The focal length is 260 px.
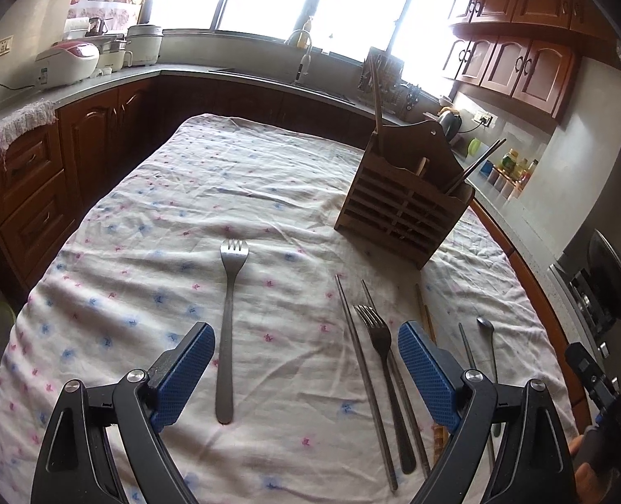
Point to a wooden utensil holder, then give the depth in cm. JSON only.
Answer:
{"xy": [404, 205], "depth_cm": 29.9}

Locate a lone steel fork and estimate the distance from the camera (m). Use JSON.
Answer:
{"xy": [228, 327], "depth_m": 0.194}

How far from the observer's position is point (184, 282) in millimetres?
210

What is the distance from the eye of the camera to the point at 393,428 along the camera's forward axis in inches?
6.54

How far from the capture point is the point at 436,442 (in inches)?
6.26

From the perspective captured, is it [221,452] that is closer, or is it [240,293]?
[221,452]

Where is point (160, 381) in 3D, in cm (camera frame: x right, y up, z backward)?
(-4.8, -4.2, -6.4)

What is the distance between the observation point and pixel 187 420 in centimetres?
12.9

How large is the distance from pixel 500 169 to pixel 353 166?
42.61 inches

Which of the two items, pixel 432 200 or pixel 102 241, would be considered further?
pixel 432 200

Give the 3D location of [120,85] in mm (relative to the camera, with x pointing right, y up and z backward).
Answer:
(-811, 724, -691)

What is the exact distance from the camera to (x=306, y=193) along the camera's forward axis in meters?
0.39

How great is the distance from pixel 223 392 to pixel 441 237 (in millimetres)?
305

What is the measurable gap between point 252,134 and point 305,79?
1.29 m

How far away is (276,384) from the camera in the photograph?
17.3 cm

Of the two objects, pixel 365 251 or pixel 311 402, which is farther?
pixel 365 251

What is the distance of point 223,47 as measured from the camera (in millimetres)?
1287

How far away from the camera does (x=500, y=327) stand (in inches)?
11.93

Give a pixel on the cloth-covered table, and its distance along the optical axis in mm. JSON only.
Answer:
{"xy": [172, 213], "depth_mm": 267}

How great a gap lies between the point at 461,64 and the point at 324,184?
64.58 inches
